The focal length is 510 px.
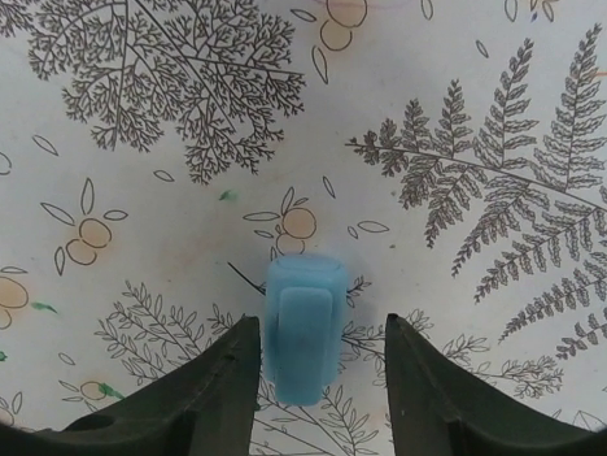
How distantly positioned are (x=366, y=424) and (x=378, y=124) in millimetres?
105

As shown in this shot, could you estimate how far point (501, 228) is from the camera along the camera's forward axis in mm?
151

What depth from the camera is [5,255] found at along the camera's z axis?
0.157m

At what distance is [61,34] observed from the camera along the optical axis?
0.135 metres

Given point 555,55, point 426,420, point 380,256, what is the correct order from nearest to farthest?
point 426,420 < point 555,55 < point 380,256

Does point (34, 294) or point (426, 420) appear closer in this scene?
point (426, 420)

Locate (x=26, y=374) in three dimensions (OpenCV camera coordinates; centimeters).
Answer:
(-9.3, 4.9, 17.2)

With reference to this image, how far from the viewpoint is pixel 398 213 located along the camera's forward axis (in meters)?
0.150

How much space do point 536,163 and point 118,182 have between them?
119 millimetres

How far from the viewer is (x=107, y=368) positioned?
0.170 metres

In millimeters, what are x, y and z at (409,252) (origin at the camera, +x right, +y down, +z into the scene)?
(32, 8, 154)

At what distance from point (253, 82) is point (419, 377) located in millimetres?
87

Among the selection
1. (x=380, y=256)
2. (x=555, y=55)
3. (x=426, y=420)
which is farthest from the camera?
(x=380, y=256)

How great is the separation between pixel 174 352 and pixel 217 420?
0.274ft

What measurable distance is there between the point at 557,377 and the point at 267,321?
104 mm

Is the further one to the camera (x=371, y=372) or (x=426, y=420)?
(x=371, y=372)

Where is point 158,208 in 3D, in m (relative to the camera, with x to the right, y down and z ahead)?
(-0.042, -0.005, 0.151)

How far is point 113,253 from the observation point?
0.511 ft

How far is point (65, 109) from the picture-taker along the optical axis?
0.465ft

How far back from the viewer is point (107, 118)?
0.142 m

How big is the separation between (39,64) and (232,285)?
3.11 inches

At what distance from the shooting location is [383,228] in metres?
0.152

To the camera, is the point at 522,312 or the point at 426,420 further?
the point at 522,312
